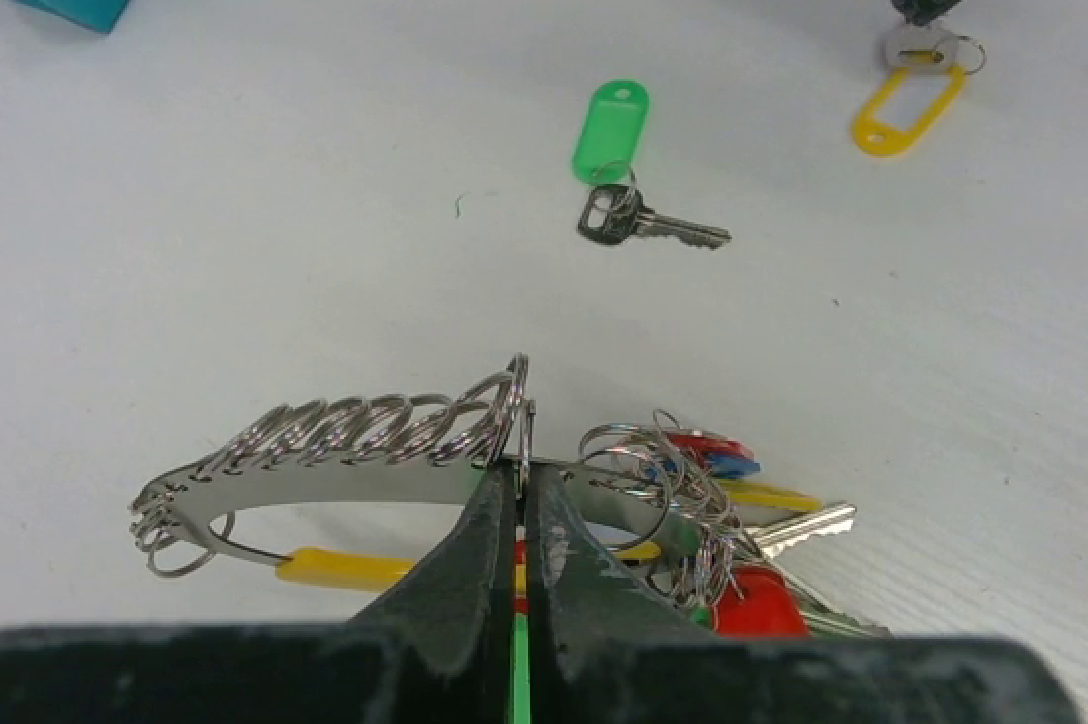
<question>Across the image, toward the bare key at pixel column 616, row 204, which way does the yellow tag at pixel column 875, row 135 need to go? Left or right?</question>
<answer>Left</answer>
<question>Direction check: does moving the yellow tag at pixel column 875, row 135 to the green-tagged key at pixel column 622, row 101 mean going left or right in the image?</question>
<answer>Left</answer>
<question>Does the green-tagged key at pixel column 622, row 101 measure more than 0.01 metres in width? (Y/N)</question>
<answer>Y</answer>
